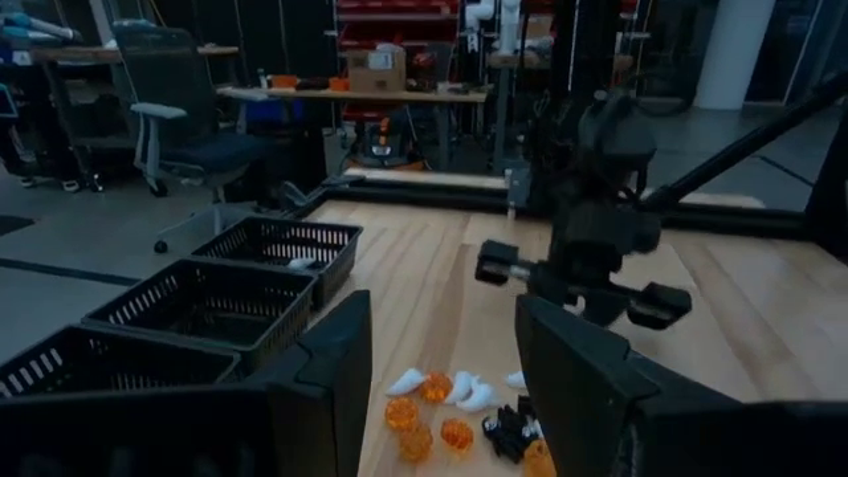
Q1. Calculate the tool-frame translation, excluding approach, that aligns the gripper with the dark bin seen at x=89, y=359. (in centimeters) Number only. Positive means right and up.
A1. -26.9, -14.0

Q2. Along the direction of approach, how far does the dark bin seen at x=89, y=359 lie ahead of the tips in centimeters? Number only.
A2. 17.7

